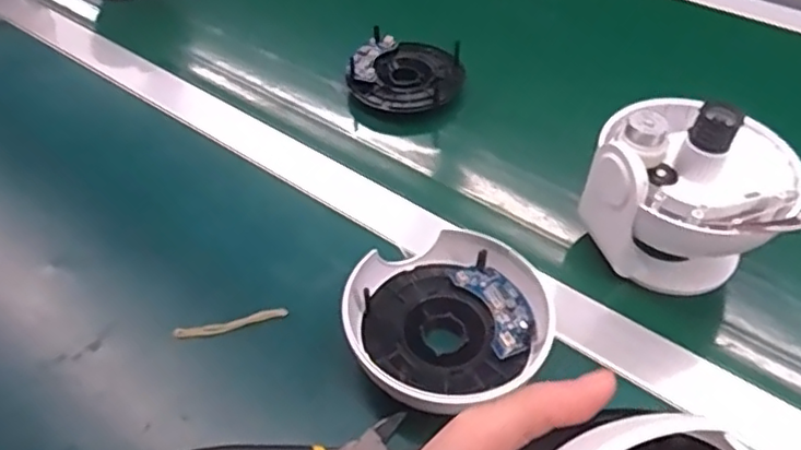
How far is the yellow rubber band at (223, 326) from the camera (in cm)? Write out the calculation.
Edges: (173, 336), (289, 312)
Actual size ~ 7.5 cm
Apparent size = sqrt((289 - 173)**2 + (336 - 312)**2) = 118 px
Focal length ~ 670 px
Distance = focal length * actual size / apparent size = 670 * 7.5 / 118 = 42.6 cm
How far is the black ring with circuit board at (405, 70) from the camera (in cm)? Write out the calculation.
Edges: (346, 71), (465, 71)
Actual size ~ 10.5 cm
Apparent size = 465 - 346 = 119 px
Distance = focal length * actual size / apparent size = 670 * 10.5 / 119 = 59.1 cm
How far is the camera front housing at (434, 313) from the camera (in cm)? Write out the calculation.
Edges: (340, 319), (555, 319)
Actual size ~ 12.7 cm
Apparent size = 555 - 340 = 215 px
Distance = focal length * actual size / apparent size = 670 * 12.7 / 215 = 39.6 cm
